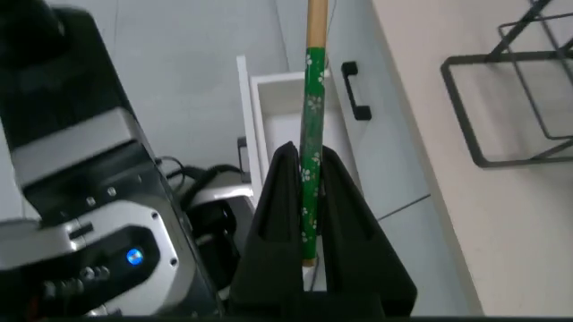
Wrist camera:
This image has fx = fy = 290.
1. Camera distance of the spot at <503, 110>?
Roughly 28.0 cm.
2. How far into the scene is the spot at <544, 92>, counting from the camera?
Looks like 29.0 cm.
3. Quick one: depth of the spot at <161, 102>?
119.9 cm.
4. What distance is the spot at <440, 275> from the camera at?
Depth: 28.4 cm.
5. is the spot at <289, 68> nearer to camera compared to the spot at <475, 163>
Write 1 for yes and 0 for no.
0
